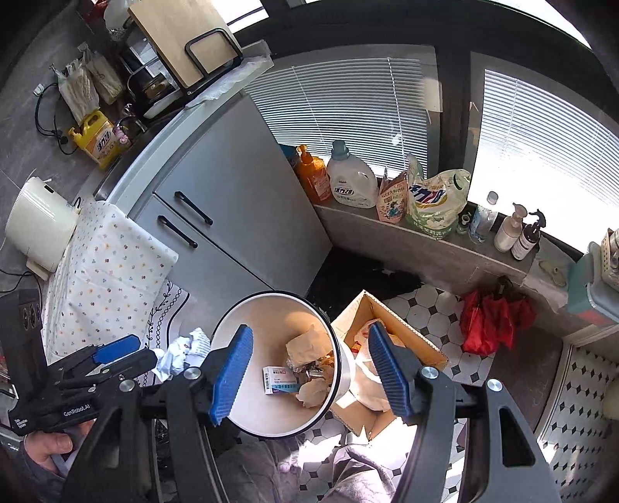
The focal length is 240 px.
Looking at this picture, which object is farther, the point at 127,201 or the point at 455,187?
the point at 455,187

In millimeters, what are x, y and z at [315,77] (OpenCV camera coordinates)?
(16, -497, 488)

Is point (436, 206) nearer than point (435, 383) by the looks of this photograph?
No

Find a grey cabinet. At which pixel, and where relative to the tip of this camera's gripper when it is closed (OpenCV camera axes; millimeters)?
(240, 201), offset (-176, -197, 445)

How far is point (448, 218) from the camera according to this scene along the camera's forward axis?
0.561m

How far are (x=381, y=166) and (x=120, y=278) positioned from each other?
0.756 m

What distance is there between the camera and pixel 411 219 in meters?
0.663

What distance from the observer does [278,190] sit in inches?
26.54

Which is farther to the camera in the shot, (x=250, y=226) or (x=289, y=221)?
(x=289, y=221)

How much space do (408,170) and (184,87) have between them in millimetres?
593

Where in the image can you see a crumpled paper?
[182,352]

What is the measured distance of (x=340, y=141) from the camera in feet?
1.977

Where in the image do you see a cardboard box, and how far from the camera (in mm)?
(419, 346), 539 mm

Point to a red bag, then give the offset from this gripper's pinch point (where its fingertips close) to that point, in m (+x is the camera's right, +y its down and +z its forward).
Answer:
(491,321), offset (0.613, 0.154, 0.481)

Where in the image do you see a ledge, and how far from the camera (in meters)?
[418,240], 0.712 meters

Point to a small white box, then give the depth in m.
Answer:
(274, 380), 0.473 m

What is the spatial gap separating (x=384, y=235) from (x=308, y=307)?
553 millimetres

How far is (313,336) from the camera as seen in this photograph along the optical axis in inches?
20.29

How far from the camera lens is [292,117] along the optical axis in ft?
2.186

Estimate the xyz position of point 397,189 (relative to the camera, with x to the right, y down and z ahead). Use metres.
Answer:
(0.249, -0.214, 0.621)

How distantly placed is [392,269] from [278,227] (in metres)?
0.556

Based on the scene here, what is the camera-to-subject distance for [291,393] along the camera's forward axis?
0.507 meters

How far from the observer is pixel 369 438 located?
1.490ft
